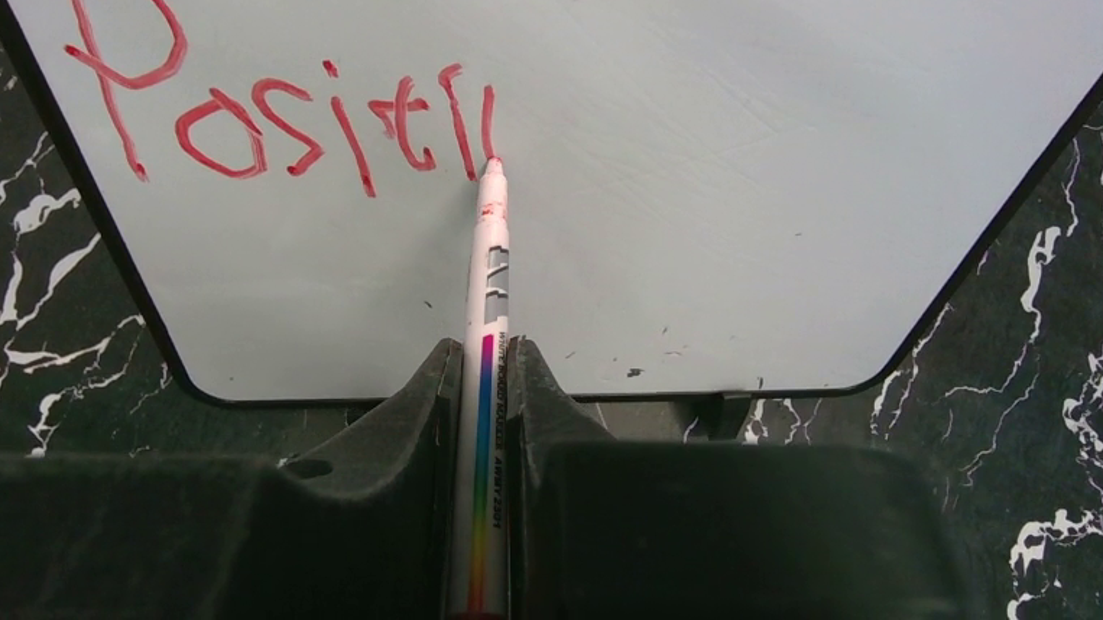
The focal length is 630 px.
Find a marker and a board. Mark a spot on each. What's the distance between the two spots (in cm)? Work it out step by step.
Marker: at (480, 380), depth: about 13.1 cm
Board: at (771, 103), depth: about 17.7 cm
Gap in the image plane: about 10.7 cm
Depth gap = 17.7 - 13.1 = 4.6 cm
Total distance = sqrt(gap in the image plane^2 + depth gap^2) = sqrt(10.7^2 + 4.6^2) = 11.6 cm
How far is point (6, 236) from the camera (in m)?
0.279
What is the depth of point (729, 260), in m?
0.221
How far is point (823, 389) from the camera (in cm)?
27.8
